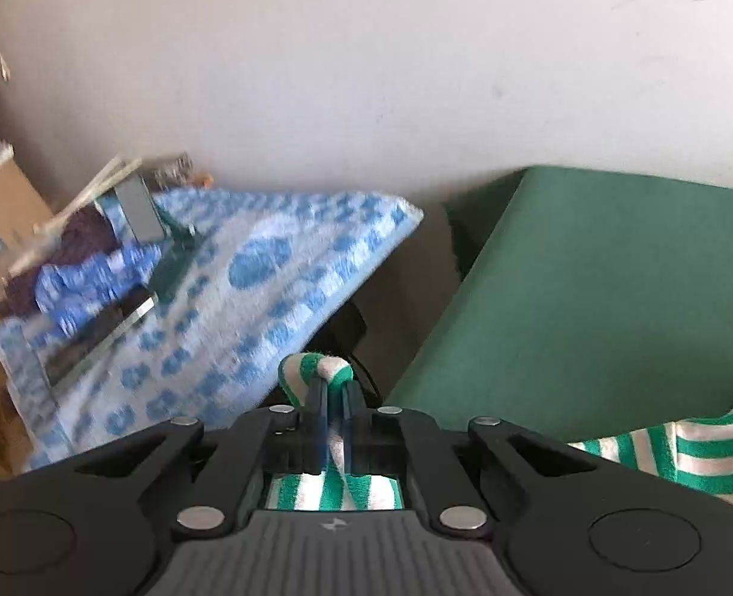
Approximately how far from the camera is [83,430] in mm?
364

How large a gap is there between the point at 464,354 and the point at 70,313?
0.48 metres

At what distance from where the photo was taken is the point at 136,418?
363mm

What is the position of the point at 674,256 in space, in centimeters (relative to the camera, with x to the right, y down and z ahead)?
(23.1, -2.9, 27.3)

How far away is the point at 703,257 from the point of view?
261 mm

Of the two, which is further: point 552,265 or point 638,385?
point 552,265

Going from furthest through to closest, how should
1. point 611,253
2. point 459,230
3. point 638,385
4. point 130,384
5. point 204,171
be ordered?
point 204,171
point 459,230
point 130,384
point 611,253
point 638,385

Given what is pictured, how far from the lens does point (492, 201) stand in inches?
18.43

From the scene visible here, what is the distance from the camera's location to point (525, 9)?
0.985 feet

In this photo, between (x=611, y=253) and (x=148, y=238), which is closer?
(x=611, y=253)

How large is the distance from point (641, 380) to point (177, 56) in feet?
2.17

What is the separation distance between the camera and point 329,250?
44.2cm

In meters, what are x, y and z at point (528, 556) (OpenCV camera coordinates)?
(0.022, 0.035, 0.050)

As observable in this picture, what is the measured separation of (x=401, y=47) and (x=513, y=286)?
0.26m

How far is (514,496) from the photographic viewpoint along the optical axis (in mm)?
66

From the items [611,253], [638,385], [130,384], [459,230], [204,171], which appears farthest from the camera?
[204,171]

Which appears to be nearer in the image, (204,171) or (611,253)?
(611,253)

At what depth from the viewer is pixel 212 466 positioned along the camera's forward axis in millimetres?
70

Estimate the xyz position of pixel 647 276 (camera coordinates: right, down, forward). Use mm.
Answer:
(201, -14, 271)

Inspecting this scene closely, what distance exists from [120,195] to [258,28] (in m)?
0.27

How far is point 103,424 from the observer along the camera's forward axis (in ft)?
1.20

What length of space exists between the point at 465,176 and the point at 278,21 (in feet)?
0.91

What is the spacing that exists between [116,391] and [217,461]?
0.41 meters
